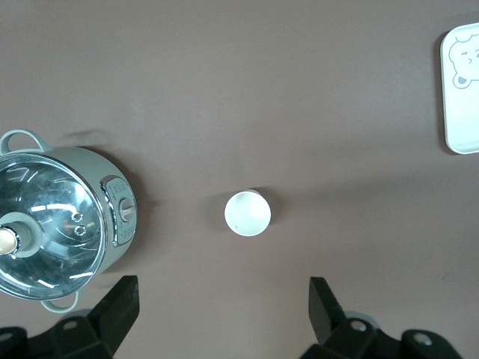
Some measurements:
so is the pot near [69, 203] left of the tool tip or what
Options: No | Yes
Yes
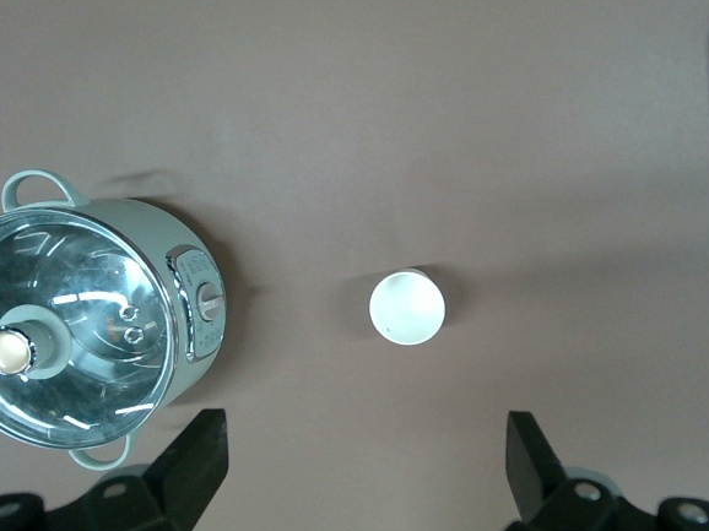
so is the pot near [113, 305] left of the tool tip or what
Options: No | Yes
Yes
